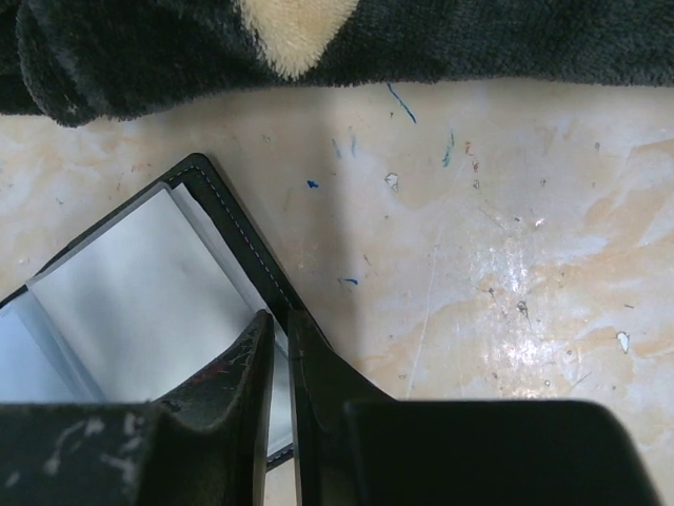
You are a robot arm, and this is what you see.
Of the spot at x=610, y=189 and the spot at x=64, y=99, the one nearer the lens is the spot at x=64, y=99.
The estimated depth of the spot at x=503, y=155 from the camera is 14.5 centimeters.
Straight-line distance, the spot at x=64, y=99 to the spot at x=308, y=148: 7.3 centimeters.
